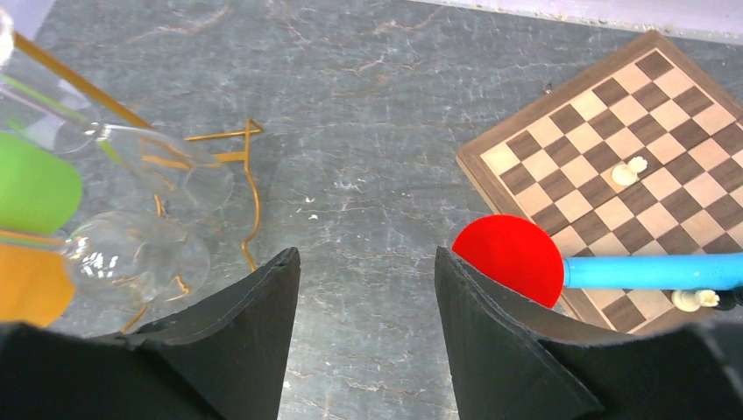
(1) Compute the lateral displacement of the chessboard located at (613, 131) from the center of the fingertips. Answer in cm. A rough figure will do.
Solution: 28 cm to the right, approximately.
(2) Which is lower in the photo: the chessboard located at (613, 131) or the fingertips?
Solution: In the photo, the fingertips appear lower than the chessboard located at (613, 131).
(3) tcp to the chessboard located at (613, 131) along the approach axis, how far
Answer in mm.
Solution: 265 mm along the approach axis.
